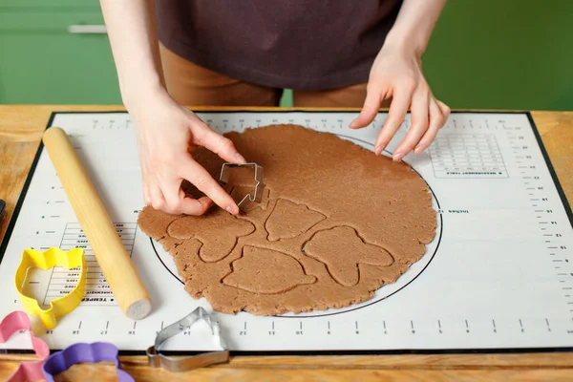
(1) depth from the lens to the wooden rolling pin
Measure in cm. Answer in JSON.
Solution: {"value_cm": 88.2}
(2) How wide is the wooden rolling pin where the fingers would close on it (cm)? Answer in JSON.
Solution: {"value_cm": 2.9}
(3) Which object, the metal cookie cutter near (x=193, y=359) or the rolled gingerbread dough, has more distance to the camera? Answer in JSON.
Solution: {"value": "rolled gingerbread dough"}
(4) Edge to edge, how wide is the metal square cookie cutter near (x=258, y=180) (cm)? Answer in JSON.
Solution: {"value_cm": 4.9}
